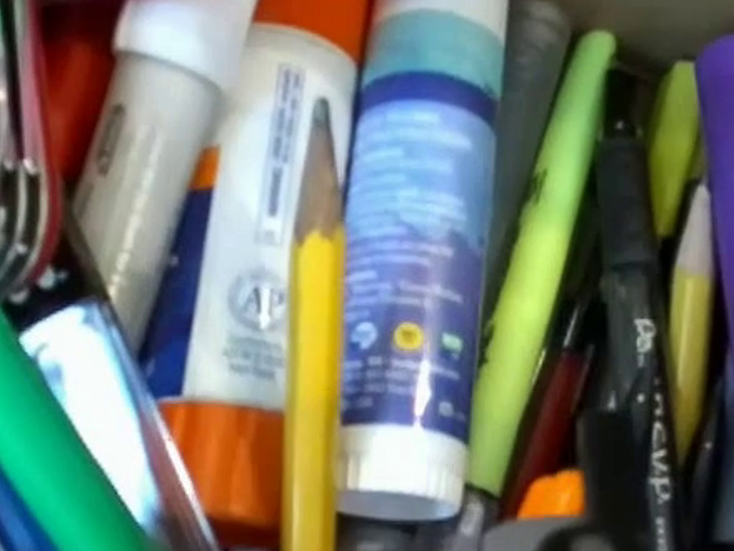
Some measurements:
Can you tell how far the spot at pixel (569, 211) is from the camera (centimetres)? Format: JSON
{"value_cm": 21.5}
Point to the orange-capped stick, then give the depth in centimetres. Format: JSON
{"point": [266, 202], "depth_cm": 18.8}
